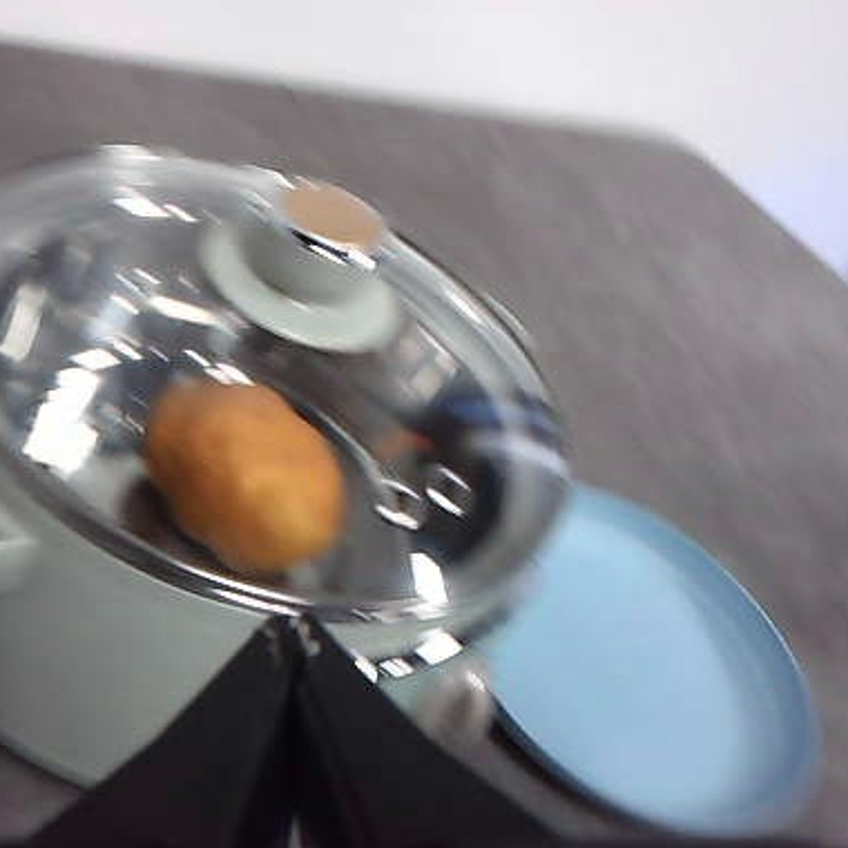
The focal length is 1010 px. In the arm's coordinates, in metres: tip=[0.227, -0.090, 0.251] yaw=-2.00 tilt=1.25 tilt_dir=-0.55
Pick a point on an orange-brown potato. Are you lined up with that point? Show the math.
Orange-brown potato: pixel (246, 476)
Where the gripper would land if it went straight down: below the image
Offset right in the image ≈ 0.030 m
Offset up in the image ≈ 0.185 m
Image right, in the arm's axes = (cos(yaw), sin(yaw)) = (cos(-2.00), sin(-2.00)) = (-0.416, -0.909)
Image up, in the arm's axes = (-sin(yaw), cos(yaw)) = (0.909, -0.416)
Move = offset right * image right + offset up * image up = 0.030 * (-0.416, -0.909) + 0.185 * (0.909, -0.416) = (0.156, -0.104) m
Goal = tip + move = (0.227, -0.090) + (0.156, -0.104) = (0.383, -0.194) m
Distance to move = sqrt(0.156^2 + (-0.104)^2) = 0.187 m
Lined up (within 0.02 m)? 0.187 >= 0.02, so no
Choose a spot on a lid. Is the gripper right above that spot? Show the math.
Lid: pixel (112, 275)
Where the gripper would land if it went straight down: below the image
Offset right in the image ≈ -0.033 m
Offset up in the image ≈ 0.276 m
Image right, in the arm's axes = (cos(yaw), sin(yaw)) = (cos(-2.00), sin(-2.00)) = (-0.416, -0.909)
Image up, in the arm's axes = (-sin(yaw), cos(yaw)) = (0.909, -0.416)
Move = offset right * image right + offset up * image up = -0.033 * (-0.416, -0.909) + 0.276 * (0.909, -0.416) = (0.265, -0.085) m
Goal = tip + move = (0.227, -0.090) + (0.265, -0.085) = (0.492, -0.175) m
Distance to move = sqrt(0.265^2 + (-0.085)^2) = 0.278 m
Lined up (within 0.02 m)? 0.278 >= 0.02, so no
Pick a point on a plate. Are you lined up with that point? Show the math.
Plate: pixel (643, 677)
Where the gripper would land if it went straight down: below the image
Offset right in the image ≈ 0.265 m
Offset up in the image ≈ 0.226 m
Image right, in the arm's axes = (cos(yaw), sin(yaw)) = (cos(-2.00), sin(-2.00)) = (-0.416, -0.909)
Image up, in the arm's axes = (-sin(yaw), cos(yaw)) = (0.909, -0.416)
Move = offset right * image right + offset up * image up = 0.265 * (-0.416, -0.909) + 0.226 * (0.909, -0.416) = (0.095, -0.335) m
Goal = tip + move = (0.227, -0.090) + (0.095, -0.335) = (0.322, -0.425) m
Distance to move = sqrt(0.095^2 + (-0.335)^2) = 0.348 m
Lined up (within 0.02 m)? 0.348 >= 0.02, so no
